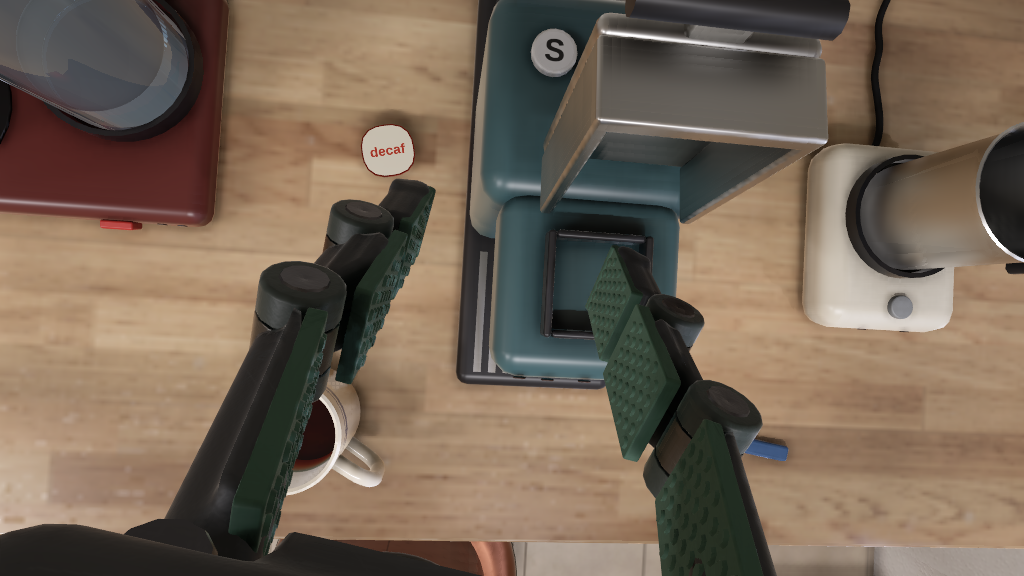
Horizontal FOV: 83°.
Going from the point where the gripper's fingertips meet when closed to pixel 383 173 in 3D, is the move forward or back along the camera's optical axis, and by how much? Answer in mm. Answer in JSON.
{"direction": "forward", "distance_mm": 291}

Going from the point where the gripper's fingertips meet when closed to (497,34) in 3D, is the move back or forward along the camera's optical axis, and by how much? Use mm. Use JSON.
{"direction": "forward", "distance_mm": 135}

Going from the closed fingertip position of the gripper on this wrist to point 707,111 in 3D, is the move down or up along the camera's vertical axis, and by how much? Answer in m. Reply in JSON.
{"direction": "up", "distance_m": 0.048}

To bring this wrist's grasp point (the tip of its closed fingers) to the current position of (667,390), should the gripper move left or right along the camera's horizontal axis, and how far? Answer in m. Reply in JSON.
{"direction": "right", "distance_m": 0.033}

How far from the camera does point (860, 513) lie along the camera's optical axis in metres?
0.528

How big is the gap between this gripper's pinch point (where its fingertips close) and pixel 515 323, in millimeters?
128

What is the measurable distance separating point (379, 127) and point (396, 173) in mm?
39

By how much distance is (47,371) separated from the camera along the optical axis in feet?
1.493

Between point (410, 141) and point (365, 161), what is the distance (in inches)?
1.55

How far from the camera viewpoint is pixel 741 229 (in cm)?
52.2

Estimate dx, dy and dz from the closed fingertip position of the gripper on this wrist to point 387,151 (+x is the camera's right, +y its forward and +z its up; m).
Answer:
(-0.100, 0.292, 0.106)

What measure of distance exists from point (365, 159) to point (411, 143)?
39 mm

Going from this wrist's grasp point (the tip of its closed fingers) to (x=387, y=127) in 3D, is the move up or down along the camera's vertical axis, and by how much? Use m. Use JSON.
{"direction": "up", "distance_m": 0.126}

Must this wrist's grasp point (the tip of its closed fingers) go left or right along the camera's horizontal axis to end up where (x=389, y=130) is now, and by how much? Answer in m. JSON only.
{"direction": "left", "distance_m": 0.099}

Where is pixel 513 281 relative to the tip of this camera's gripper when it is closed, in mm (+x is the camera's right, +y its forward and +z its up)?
(1, 128, 0)

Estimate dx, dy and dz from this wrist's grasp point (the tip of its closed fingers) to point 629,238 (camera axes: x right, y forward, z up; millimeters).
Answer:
(59, 119, 21)

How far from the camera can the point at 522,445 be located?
495 mm

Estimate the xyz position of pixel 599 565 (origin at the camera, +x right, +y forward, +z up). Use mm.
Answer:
(216, 1422, -686)

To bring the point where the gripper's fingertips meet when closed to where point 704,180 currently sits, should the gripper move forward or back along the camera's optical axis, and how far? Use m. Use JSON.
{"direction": "forward", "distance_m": 0.074}

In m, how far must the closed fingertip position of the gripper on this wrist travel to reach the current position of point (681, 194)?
0.132
